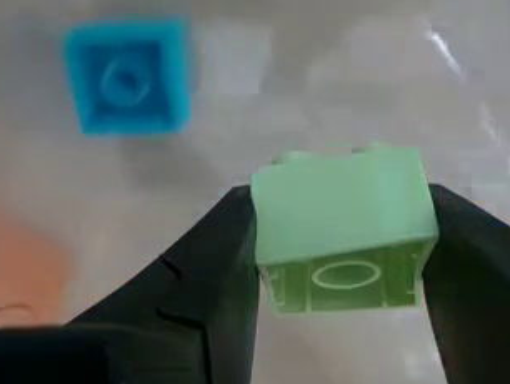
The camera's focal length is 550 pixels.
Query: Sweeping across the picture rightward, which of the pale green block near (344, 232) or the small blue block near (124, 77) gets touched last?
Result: The pale green block
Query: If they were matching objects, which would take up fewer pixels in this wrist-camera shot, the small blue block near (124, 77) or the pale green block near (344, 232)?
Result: The small blue block
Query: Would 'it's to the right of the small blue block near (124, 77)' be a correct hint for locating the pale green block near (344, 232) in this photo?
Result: Yes
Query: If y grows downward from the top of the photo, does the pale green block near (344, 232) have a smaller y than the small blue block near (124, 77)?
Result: No
